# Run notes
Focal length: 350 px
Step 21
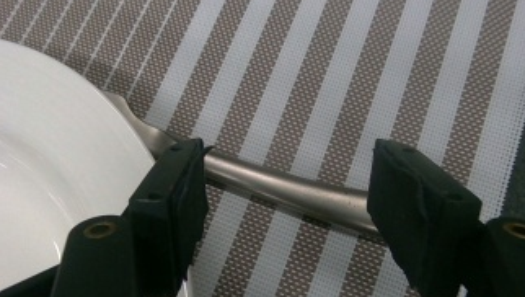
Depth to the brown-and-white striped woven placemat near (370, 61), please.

16 centimeters

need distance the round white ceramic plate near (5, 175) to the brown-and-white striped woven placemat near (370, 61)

16 centimeters

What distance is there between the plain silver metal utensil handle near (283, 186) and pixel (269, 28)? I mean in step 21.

7 centimeters

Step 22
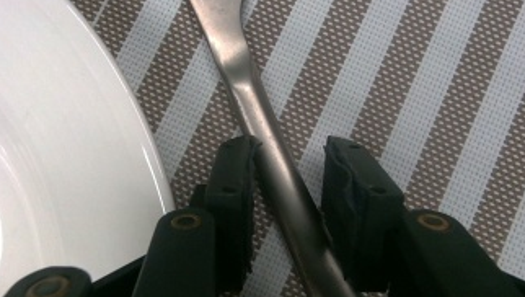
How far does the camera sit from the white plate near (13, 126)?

9 centimeters

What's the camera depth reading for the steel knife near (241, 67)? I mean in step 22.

11 centimeters

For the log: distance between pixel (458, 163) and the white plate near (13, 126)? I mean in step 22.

13 centimeters

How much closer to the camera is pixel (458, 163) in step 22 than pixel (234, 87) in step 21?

4 centimeters

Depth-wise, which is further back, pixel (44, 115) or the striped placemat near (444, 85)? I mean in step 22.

the striped placemat near (444, 85)

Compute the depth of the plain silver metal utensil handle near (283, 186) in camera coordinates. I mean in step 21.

14 centimeters

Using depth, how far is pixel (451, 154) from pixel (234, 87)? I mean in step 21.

9 centimeters

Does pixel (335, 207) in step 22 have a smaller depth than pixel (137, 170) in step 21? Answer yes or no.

yes

